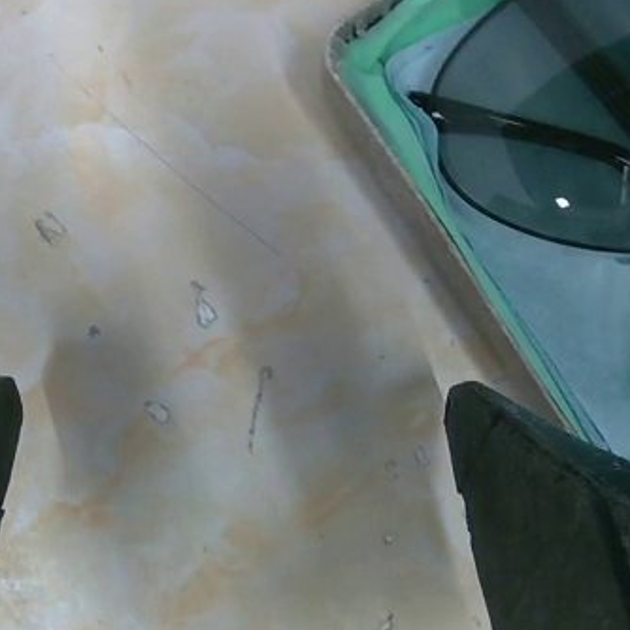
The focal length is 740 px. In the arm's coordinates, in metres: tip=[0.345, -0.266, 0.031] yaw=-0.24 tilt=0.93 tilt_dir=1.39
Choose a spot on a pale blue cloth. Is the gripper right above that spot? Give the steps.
Pale blue cloth: pixel (595, 351)
Where the gripper would land: (238, 397)
Gap right in the picture ≈ 0.074 m
Gap up in the picture ≈ 0.010 m
Picture right, in the arm's axes = (cos(yaw), sin(yaw)) = (cos(-0.24), sin(-0.24)) = (0.971, -0.238)
Picture up, in the arm's axes = (-sin(yaw), cos(yaw)) = (0.238, 0.971)
Move = gap right × picture right + gap up × picture up = 0.074 × (0.971, -0.238) + 0.010 × (0.238, 0.971) = (0.074, -0.008) m
Target = tip + move = (0.345, -0.266) + (0.074, -0.008) = (0.419, -0.274) m
Distance to move = √(0.074² + (-0.008)²) = 0.074 m
Lined up (within 0.02 m)? 0.074 ≥ 0.02, so no
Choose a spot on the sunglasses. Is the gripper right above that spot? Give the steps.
Sunglasses: pixel (617, 117)
Where the gripper would land: (238, 397)
Gap right in the picture ≈ 0.076 m
Gap up in the picture ≈ 0.056 m
Picture right, in the arm's axes = (cos(yaw), sin(yaw)) = (cos(-0.24), sin(-0.24)) = (0.971, -0.238)
Picture up, in the arm's axes = (-sin(yaw), cos(yaw)) = (0.238, 0.971)
Move = gap right × picture right + gap up × picture up = 0.076 × (0.971, -0.238) + 0.056 × (0.238, 0.971) = (0.087, 0.036) m
Target = tip + move = (0.345, -0.266) + (0.087, 0.036) = (0.432, -0.230) m
Distance to move = √(0.087² + 0.036²) = 0.094 m
Lined up (within 0.02 m)? 0.094 ≥ 0.02, so no
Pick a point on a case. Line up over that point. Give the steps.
Case: pixel (368, 63)
Where the gripper would land: (238, 397)
Gap right in the picture ≈ 0.029 m
Gap up in the picture ≈ 0.072 m
Picture right, in the arm's axes = (cos(yaw), sin(yaw)) = (cos(-0.24), sin(-0.24)) = (0.971, -0.238)
Picture up, in the arm's axes = (-sin(yaw), cos(yaw)) = (0.238, 0.971)
Move = gap right × picture right + gap up × picture up = 0.029 × (0.971, -0.238) + 0.072 × (0.238, 0.971) = (0.045, 0.063) m
Target = tip + move = (0.345, -0.266) + (0.045, 0.063) = (0.390, -0.203) m
Distance to move = √(0.045² + 0.063²) = 0.077 m
Lined up before the move (within 0.02 m)? 0.077 ≥ 0.02, so no
